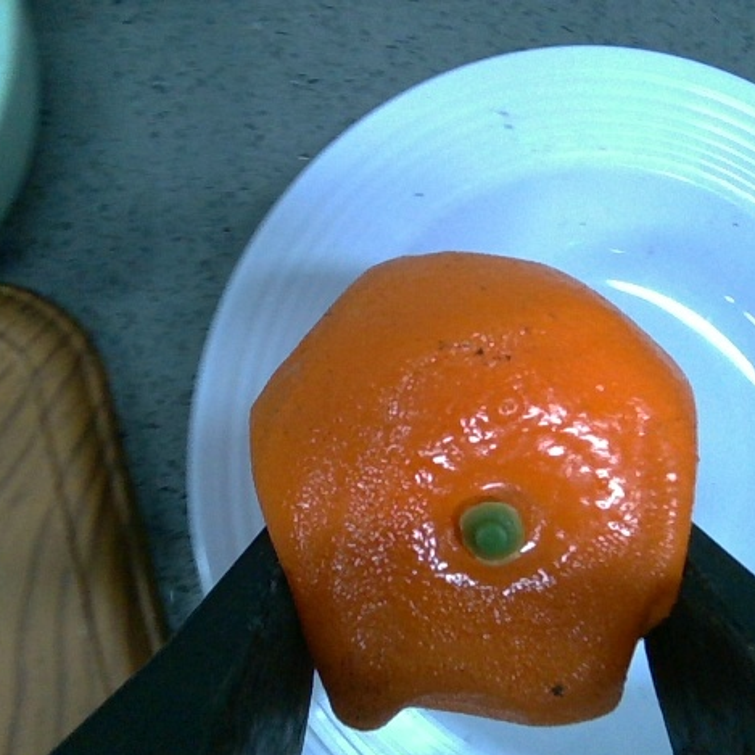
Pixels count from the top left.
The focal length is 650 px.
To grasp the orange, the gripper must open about 5.4 cm.
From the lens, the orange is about 7.5 cm away.
